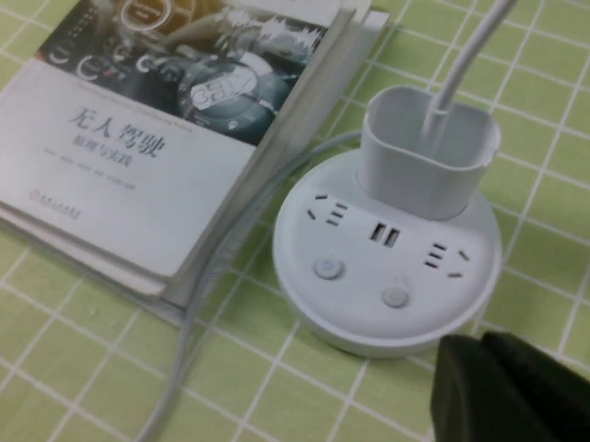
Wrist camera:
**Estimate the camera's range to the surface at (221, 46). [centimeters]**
~39 cm.

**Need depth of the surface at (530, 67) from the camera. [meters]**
~0.42 m.

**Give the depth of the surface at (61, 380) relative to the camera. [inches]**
~13 in.

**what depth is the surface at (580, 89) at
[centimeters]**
~41 cm.

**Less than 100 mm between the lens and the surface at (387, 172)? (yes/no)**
No.

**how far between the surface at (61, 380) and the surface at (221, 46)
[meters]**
~0.24 m.

